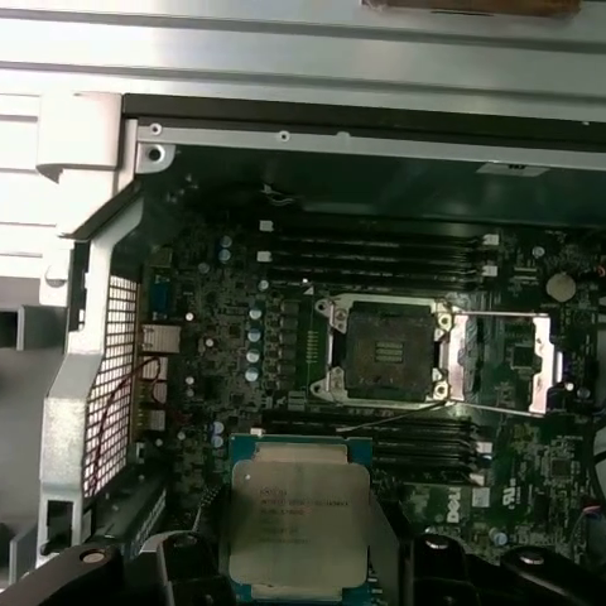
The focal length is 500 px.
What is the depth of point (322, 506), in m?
0.15
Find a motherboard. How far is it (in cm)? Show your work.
Position in the image: (429, 341)
Opposite edges: (143, 365), (594, 400)
Apparent size = sqrt((594 - 143)**2 + (400 - 365)**2) = 452 px
Real size ~ 30.2 cm
Depth = focal length * real size / apparent size = 500 * 30.2 / 452 = 33.4 cm
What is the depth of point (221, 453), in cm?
33.8
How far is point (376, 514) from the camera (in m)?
0.14
